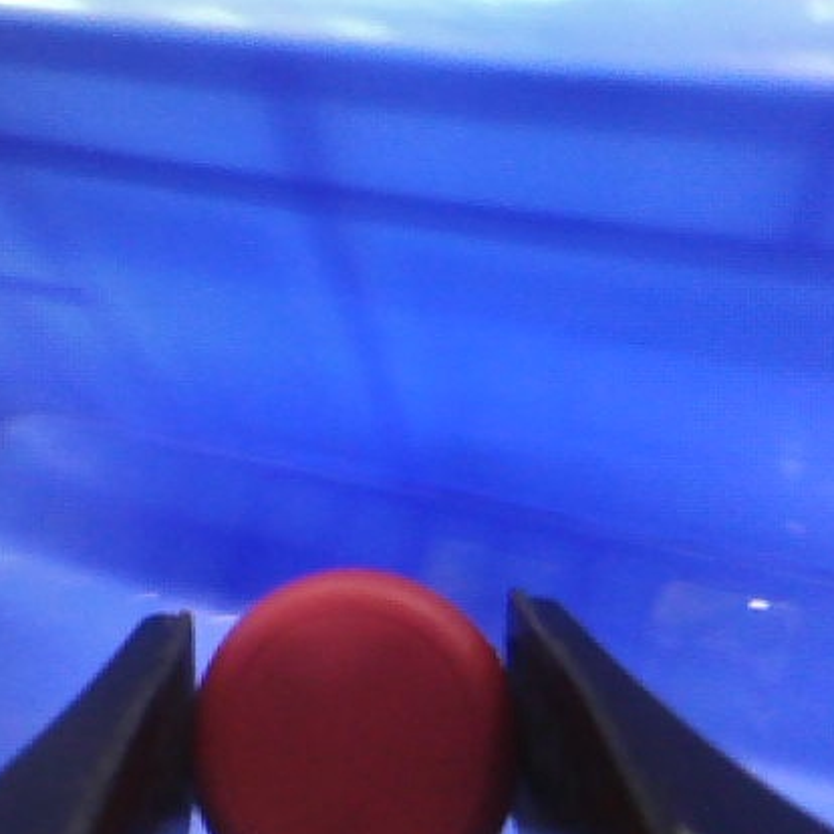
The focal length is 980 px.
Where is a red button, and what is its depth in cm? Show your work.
Position in the image: (353, 716)
Opposite edges: (196, 743), (512, 743)
Size in the image = 512 - 196 = 316 px
True size ~ 3.3 cm
Distance from the camera = focal length * true size / size in the image = 980 * 3.3 / 316 = 10.2 cm
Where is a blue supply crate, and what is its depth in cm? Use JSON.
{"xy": [133, 287], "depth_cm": 19.4}
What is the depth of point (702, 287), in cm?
13.8
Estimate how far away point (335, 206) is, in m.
0.148
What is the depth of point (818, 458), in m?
0.171
